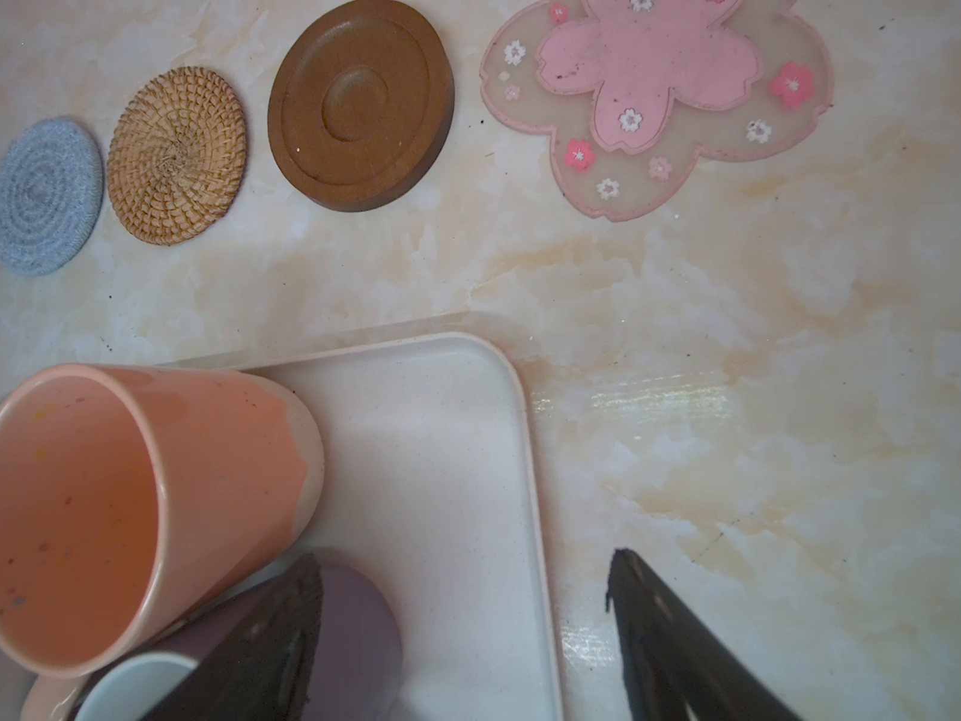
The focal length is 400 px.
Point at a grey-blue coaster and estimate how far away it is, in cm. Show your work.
Pixel: (45, 188)
Edges: (6, 265), (84, 130)
Apparent size = √((84 - 6)² + (265 - 130)²) = 156 px
True size ≈ 10.5 cm
Depth = focal length × true size / apparent size = 400 × 10.5 / 156 = 26.9 cm
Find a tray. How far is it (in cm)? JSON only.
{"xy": [425, 514], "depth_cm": 19.4}
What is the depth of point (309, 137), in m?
0.225
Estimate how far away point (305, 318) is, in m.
0.224
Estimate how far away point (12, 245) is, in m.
0.282
